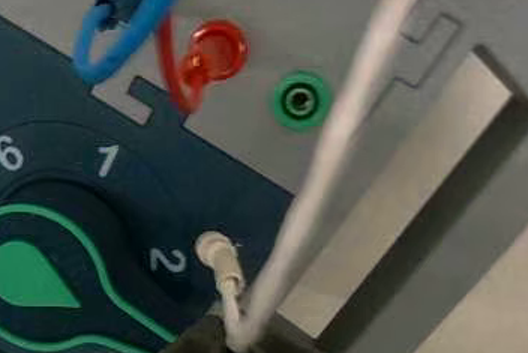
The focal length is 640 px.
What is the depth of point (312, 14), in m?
0.146
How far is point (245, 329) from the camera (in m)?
0.121
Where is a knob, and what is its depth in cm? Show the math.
Pixel: (30, 283)
Edges: (4, 201), (100, 345)
Apparent size = √((100 - 4)² + (345 - 201)²) = 173 px
Physical size ≈ 4.4 cm
Distance from the camera = focal length · physical size / apparent size = 640 · 4.4 / 173 = 16.3 cm
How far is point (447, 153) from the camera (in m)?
0.233
